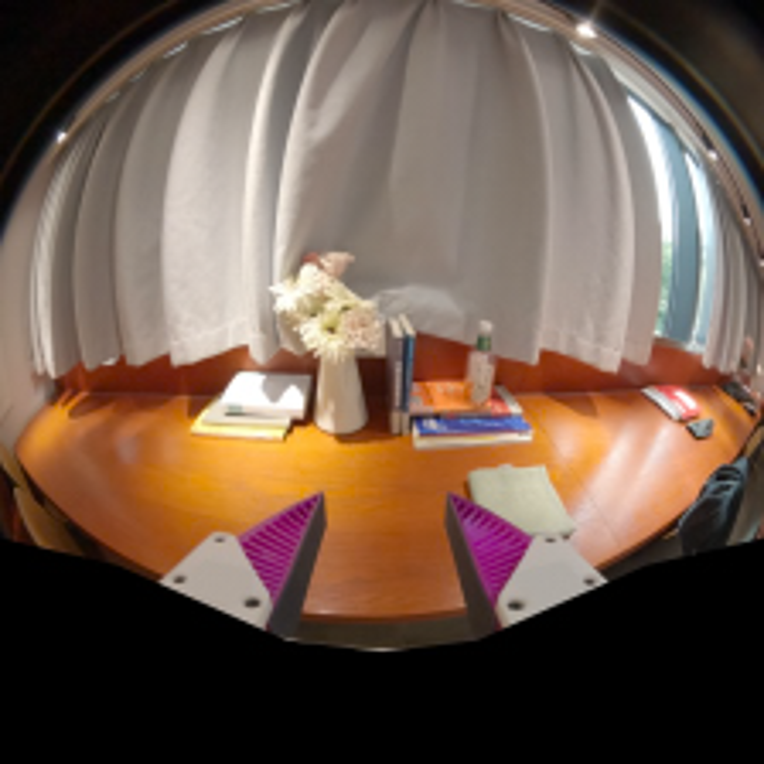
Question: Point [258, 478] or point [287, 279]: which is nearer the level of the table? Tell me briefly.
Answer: Point [258, 478] is lower.

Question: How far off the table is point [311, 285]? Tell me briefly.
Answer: Its height is 13.6 in.

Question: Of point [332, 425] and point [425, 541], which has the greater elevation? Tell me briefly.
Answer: Point [332, 425] is higher.

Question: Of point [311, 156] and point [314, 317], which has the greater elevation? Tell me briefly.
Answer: It's point [311, 156].

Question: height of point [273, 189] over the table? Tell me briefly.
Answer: It's 21.8 in up.

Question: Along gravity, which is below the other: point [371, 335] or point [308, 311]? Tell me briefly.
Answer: Point [371, 335] is lower.

